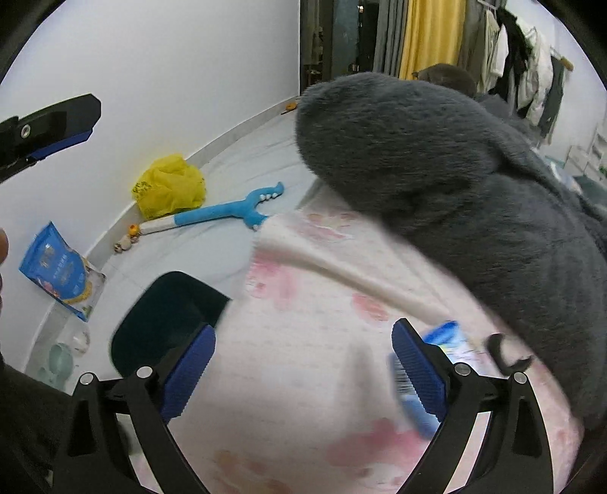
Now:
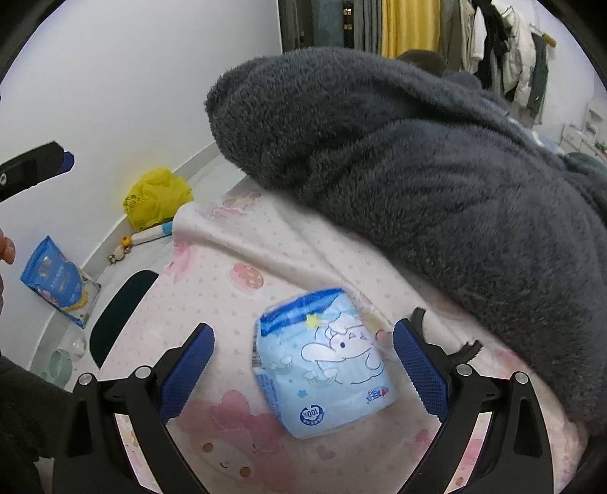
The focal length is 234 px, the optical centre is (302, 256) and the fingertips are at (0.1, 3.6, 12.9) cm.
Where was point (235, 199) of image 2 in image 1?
[320, 215]
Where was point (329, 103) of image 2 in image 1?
[456, 153]
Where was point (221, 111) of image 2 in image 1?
[330, 122]
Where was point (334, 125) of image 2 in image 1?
[456, 174]
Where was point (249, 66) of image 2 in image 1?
[367, 81]
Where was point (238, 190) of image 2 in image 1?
[319, 205]
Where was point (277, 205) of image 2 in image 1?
[379, 232]
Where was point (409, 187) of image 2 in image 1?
[500, 240]
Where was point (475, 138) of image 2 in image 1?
[537, 197]
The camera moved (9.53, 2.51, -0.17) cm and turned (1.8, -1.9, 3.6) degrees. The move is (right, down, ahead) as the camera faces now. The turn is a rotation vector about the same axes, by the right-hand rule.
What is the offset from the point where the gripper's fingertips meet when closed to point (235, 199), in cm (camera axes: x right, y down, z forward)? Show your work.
In image 1: (320, 215)
Lens distortion: small
Corrected for the turn = (320, 215) rotated by (-1.8, 1.9, -3.6) degrees = (325, 221)
Parallax in x = 325 - 235 = 90 px
Pixels from centre = 325 - 302 = 23 px
Depth = (focal length * move right - pixels from centre * move ahead) / parallax = (234 * 9.53 - 23 * (-0.17)) / 90 = (2230.02 - (-3.91)) / 90 = 2233.93 / 90 = 24.8 cm
Right of the camera ~ -7.6 cm
Down from the camera ~ -6.4 cm
Offset = (right, down, depth) - fingertips = (-7.6, -6.4, 24.8) - (0.1, 3.6, 12.9) = (-7.7, -10.0, 11.9) cm
Between the fingers? no
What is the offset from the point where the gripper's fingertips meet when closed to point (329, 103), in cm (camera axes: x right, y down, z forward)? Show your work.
In image 1: (456, 153)
Lens distortion: too large to triangulate
Depth ~ 13.4 cm
Right of the camera ~ 1.8 cm
Down from the camera ~ -10.4 cm
Offset = (right, down, depth) - fingertips = (1.8, -10.4, 13.4) - (0.1, 3.6, 12.9) = (1.7, -14.0, 0.5) cm
Between the fingers? no
